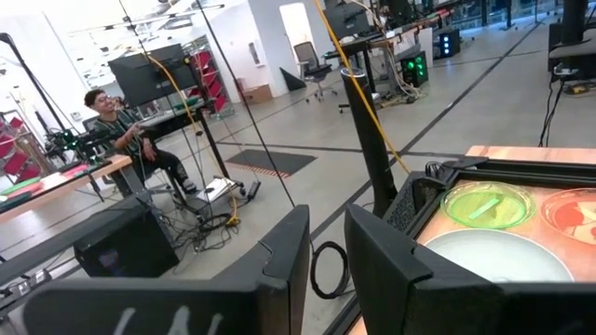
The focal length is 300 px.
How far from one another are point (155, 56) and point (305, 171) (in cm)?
168.5

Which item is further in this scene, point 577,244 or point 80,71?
point 80,71

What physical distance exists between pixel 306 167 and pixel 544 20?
574.2 centimetres

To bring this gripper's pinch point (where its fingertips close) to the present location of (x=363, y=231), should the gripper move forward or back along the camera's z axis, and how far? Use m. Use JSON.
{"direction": "back", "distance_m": 0.025}

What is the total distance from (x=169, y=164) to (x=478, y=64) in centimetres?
489.3

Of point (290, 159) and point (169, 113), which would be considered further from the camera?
point (290, 159)

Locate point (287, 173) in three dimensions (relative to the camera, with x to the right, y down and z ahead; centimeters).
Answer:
(-14.0, 3.4, 323.9)

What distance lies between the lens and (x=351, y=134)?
12.212ft

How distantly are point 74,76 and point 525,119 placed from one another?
5424mm

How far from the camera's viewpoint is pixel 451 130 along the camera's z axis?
3.00m

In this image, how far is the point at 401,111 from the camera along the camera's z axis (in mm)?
3979

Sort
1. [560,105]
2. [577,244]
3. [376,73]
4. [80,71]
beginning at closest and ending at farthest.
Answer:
1. [577,244]
2. [560,105]
3. [80,71]
4. [376,73]

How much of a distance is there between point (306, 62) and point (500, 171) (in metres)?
5.68

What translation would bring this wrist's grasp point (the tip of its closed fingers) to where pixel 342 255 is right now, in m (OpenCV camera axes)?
(0.213, 0.435, 1.500)

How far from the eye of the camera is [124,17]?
4.53m

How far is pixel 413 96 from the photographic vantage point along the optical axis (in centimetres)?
433.0

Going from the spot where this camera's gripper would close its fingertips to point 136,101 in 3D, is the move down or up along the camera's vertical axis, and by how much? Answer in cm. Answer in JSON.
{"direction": "up", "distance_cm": 54.0}

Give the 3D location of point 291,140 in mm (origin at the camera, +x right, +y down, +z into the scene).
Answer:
(-117, -419, 4177)

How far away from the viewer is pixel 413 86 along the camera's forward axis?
4860mm

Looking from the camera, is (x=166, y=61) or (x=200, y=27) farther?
(x=200, y=27)

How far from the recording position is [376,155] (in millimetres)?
1757

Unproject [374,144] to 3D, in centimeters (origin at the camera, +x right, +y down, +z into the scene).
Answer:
(42.5, -14.7, 172.6)

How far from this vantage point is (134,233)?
6.770ft

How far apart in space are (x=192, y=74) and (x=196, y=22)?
3672 mm

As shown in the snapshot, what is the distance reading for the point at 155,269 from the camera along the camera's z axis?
2.19 m

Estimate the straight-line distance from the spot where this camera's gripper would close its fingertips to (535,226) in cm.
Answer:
55.2

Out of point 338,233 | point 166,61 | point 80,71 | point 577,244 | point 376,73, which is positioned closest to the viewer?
point 577,244
